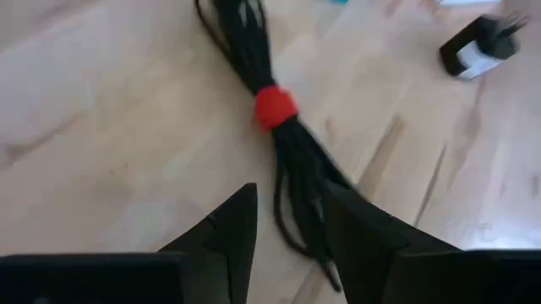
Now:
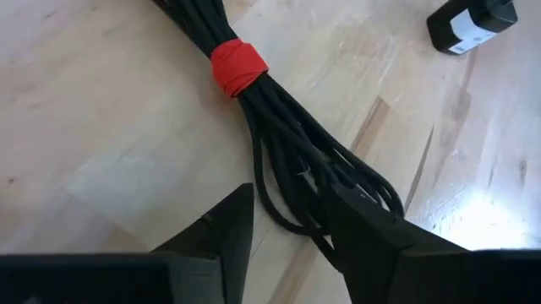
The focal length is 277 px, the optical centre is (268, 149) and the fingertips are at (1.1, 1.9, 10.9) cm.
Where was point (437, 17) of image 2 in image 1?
[448, 47]
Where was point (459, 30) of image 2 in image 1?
[467, 59]
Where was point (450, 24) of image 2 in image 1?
[459, 53]
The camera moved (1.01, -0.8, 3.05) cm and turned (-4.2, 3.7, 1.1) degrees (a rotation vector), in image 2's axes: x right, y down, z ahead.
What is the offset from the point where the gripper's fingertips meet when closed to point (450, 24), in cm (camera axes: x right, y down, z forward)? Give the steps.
Match in image 1: (459, 53)
Lens distortion: small
With the camera's turn undone = (459, 53) rotated by (4.2, -3.7, -1.1) degrees = (437, 31)
Disparity in x = 437 - 450 = -13 px
Pixels from centre = 437 - 268 = 169 px
Depth = (focal length * move right - pixels from centre * move ahead) / disparity = (277 * 1.01 - 169 * 3.05) / (-13) = (279.77 - 515.45) / (-13) = -235.68 / (-13) = 18.1 cm
Right of the camera: about 12.1 cm
Down from the camera: about -8.4 cm
From the fingertips = (right, down, depth) - fingertips = (12.1, -8.4, 18.1) - (1.1, 1.9, 10.9) = (11.0, -10.3, 7.2) cm
Between the fingers? no
